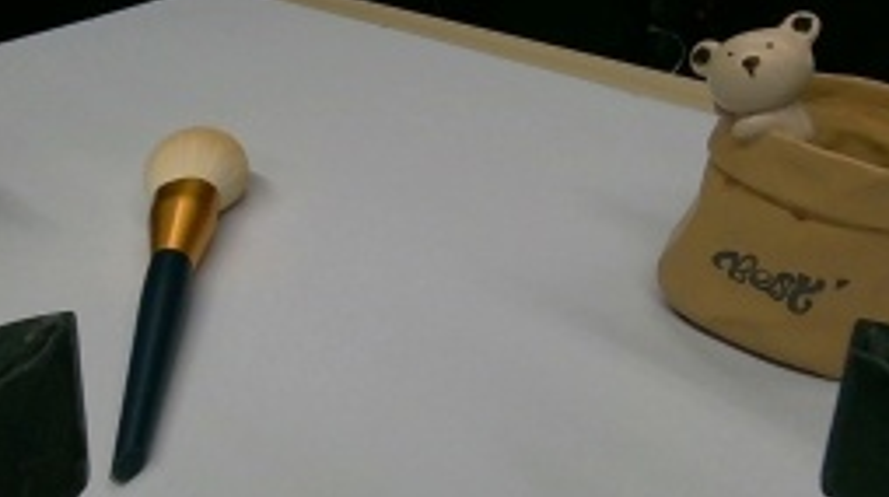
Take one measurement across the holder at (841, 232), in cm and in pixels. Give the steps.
Real size ≈ 9.8 cm
Opposite edges: (724, 337), (864, 79)
Size in pixels = √((864 - 724)² + (337 - 79)²) = 294 px
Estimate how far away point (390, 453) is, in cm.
22.6
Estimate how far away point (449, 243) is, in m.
0.318
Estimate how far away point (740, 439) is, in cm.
22.5
